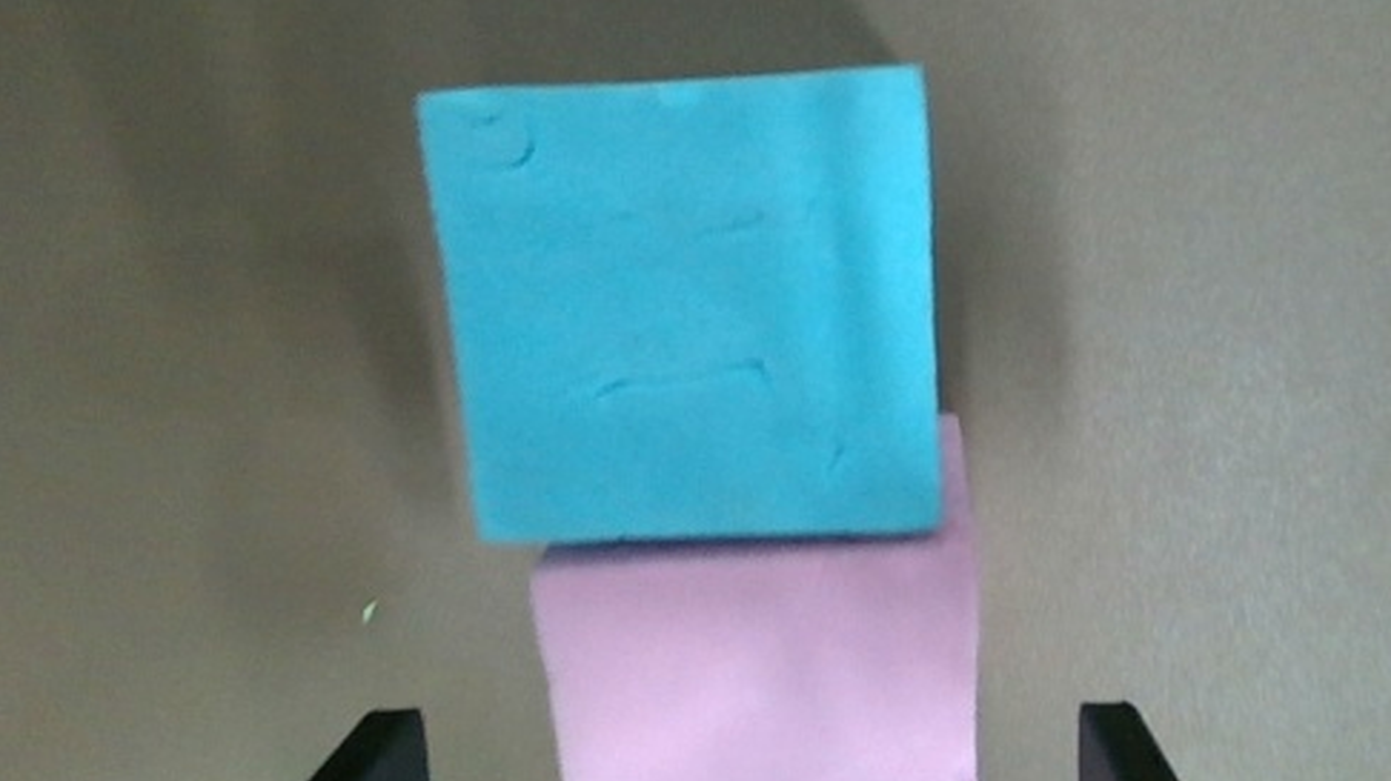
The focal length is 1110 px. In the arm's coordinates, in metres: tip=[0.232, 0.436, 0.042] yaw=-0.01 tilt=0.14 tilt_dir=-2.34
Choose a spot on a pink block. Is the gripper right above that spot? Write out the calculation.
Pink block: at (762, 756)
Spot straight below the gripper: (755, 719)
Offset right in the picture ~ 0.003 m
Offset up in the picture ~ 0.002 m
Picture right, in the arm's axes = (cos(yaw), sin(yaw)) = (cos(-0.01), sin(-0.01)) = (1.000, -0.010)
Picture up, in the arm's axes = (-sin(yaw), cos(yaw)) = (0.010, 1.000)
Move = offset right * picture right + offset up * picture up = 0.003 * (1.000, -0.010) + 0.002 * (0.010, 1.000) = (0.003, 0.002) m
Goal = tip + move = (0.232, 0.436) + (0.003, 0.002) = (0.235, 0.438) m
Distance to move = sqrt(0.003**2 + 0.002**2) = 0.004 m
Lined up (within 0.02 m)? 0.004 < 0.02, so yes
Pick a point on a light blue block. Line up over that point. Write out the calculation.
Light blue block: at (685, 296)
Spot straight below the gripper: (755, 719)
Offset right in the picture ~ -0.006 m
Offset up in the picture ~ 0.067 m
Picture right, in the arm's axes = (cos(yaw), sin(yaw)) = (cos(-0.01), sin(-0.01)) = (1.000, -0.010)
Picture up, in the arm's axes = (-sin(yaw), cos(yaw)) = (0.010, 1.000)
Move = offset right * picture right + offset up * picture up = -0.006 * (1.000, -0.010) + 0.067 * (0.010, 1.000) = (-0.005, 0.067) m
Goal = tip + move = (0.232, 0.436) + (-0.005, 0.067) = (0.227, 0.503) m
Distance to move = sqrt((-0.005)**2 + 0.067**2) = 0.067 m
Lined up before moving (within 0.02 m)? 0.067 >= 0.02, so no
